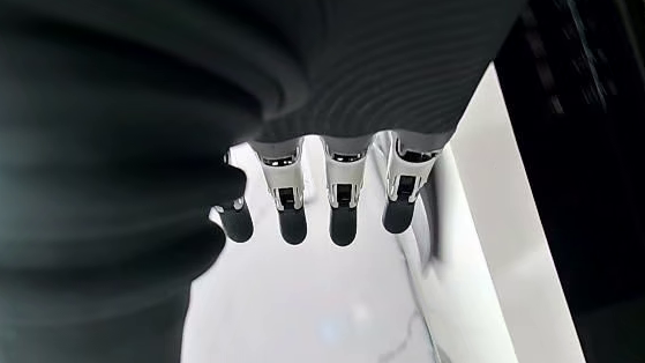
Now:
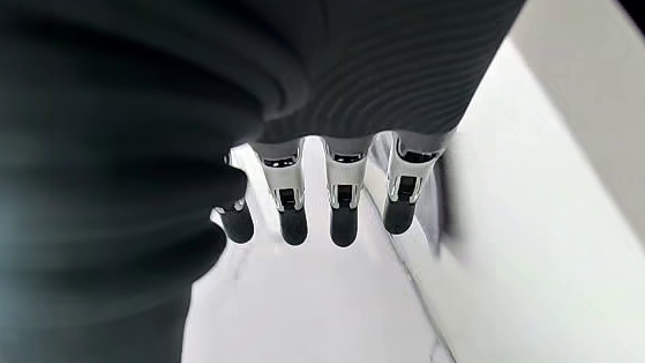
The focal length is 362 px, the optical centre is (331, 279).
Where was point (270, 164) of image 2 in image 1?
on the gripper
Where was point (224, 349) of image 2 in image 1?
[234, 291]
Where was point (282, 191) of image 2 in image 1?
on the gripper
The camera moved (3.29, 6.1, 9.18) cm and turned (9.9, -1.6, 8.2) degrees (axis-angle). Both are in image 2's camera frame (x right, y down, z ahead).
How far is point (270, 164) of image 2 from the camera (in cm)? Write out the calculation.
Same point in image 1: it moves with the camera, so can't triangulate
Depth ≈ 14.7 cm
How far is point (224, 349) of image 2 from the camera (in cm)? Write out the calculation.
Same point in image 1: (234, 291)
Lens distortion: small
With the camera's turn undone = (234, 291) rotated by (-9.9, 1.6, -8.2) degrees = (250, 367)
Parallax in x = 250 - 224 = 26 px
Pixels from centre = 250 - 331 = -81 px
Depth = (focal length * move right - pixels from centre * move ahead) / parallax = (362 * 3.29 - (-81) * 9.18) / 26 = (1190.98 - (-743.58)) / 26 = 1934.56 / 26 = 74.4 cm
